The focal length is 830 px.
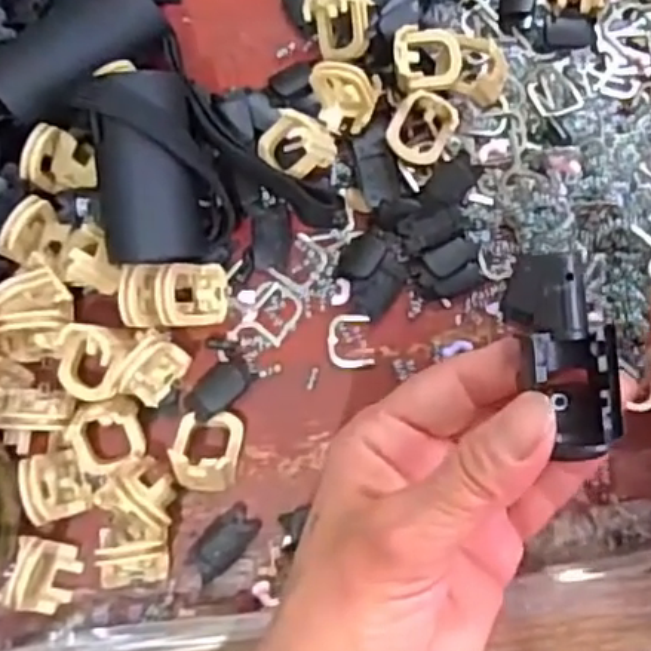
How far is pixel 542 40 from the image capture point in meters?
0.297

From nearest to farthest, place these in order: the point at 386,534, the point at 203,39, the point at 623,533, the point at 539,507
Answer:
the point at 386,534
the point at 539,507
the point at 623,533
the point at 203,39

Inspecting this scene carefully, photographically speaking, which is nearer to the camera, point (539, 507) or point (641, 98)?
point (539, 507)

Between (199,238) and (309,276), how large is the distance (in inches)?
1.58

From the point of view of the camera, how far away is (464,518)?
209 millimetres

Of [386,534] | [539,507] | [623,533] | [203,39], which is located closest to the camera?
[386,534]

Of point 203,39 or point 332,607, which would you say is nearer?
point 332,607

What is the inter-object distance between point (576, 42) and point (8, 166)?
0.678ft

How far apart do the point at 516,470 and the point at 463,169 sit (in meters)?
0.125

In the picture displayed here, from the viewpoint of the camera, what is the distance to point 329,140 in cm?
30.1

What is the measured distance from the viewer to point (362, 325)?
0.980ft

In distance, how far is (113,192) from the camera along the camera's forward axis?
0.279 metres

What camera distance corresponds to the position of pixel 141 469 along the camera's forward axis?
0.956 feet

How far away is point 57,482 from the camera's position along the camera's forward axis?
29.7 cm

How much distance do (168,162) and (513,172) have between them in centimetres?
12.0

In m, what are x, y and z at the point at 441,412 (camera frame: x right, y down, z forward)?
(0.033, 0.025, 0.237)

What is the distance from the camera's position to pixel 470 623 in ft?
0.790

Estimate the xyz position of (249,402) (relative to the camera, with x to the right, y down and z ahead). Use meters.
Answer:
(-0.025, 0.026, 0.298)

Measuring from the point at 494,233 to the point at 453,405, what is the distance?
0.286ft

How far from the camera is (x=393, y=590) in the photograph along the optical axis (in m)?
0.210

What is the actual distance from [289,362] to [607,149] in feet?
0.450

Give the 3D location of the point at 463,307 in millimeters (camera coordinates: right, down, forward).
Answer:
(50, -7, 297)

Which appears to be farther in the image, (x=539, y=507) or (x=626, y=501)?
(x=626, y=501)
